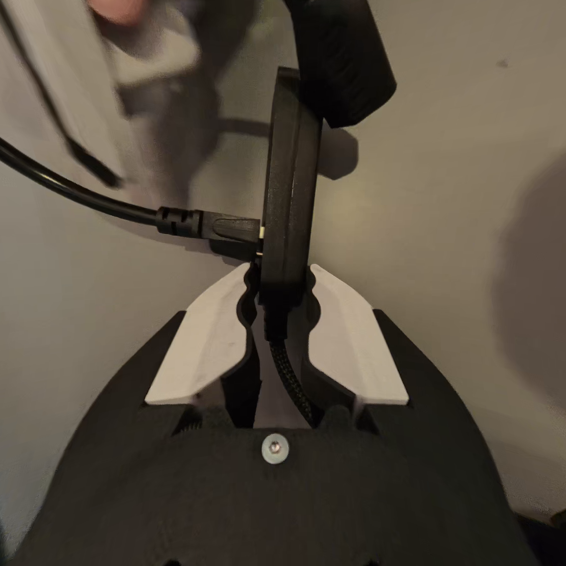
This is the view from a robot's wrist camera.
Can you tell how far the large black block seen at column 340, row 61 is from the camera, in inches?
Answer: 3.7 in
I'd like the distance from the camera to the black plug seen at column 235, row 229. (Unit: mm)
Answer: 130 mm
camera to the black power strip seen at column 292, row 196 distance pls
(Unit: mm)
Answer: 119 mm
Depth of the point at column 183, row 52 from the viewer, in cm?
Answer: 10.1 cm
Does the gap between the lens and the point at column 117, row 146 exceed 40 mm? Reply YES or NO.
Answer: YES
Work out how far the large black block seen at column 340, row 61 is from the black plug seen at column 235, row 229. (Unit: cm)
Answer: 8.4 cm
